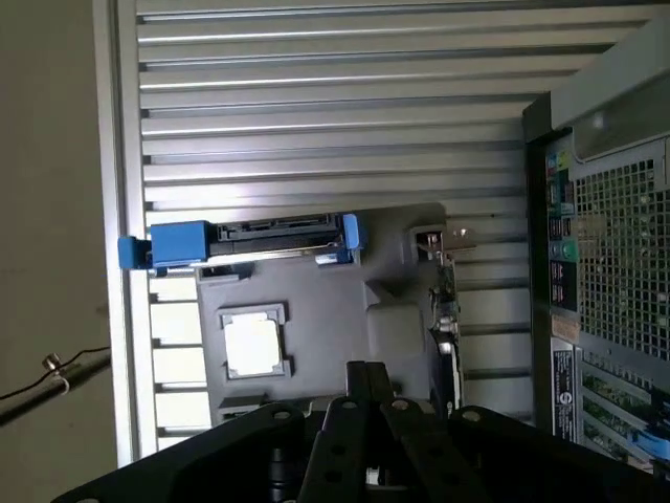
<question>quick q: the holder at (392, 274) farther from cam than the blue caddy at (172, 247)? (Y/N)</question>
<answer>Y</answer>
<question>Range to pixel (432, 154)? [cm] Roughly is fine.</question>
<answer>Around 35 centimetres</answer>
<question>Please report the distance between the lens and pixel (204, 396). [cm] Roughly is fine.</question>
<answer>Around 36 centimetres</answer>
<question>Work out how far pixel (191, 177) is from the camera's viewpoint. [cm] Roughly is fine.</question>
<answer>Around 36 centimetres</answer>
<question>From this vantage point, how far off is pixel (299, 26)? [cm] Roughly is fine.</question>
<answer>Around 35 centimetres</answer>
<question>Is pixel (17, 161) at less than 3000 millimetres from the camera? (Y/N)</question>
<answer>Y</answer>
